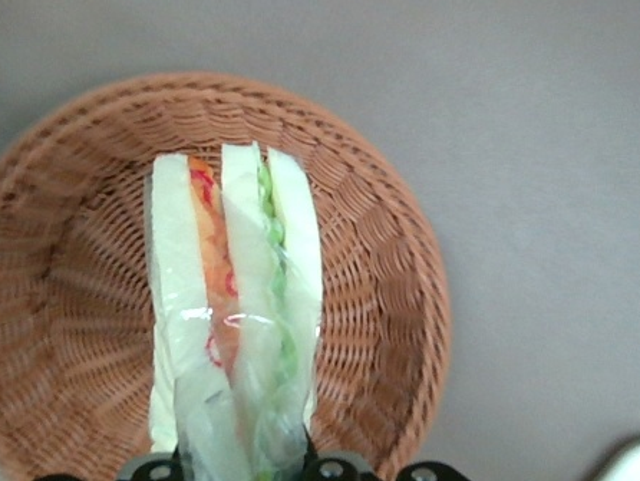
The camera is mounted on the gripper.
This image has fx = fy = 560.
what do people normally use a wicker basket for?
it's normally used for holding or carrying things like food or small household items.

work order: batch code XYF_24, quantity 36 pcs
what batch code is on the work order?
the batch code is XYF_24.

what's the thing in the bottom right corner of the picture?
only a bit of it shows, but it looks like something white with a dark edge.

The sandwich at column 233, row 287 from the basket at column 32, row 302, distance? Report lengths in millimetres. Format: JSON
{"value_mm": 276}

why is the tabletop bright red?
it isn't red, the surface in the photo is plain gray.

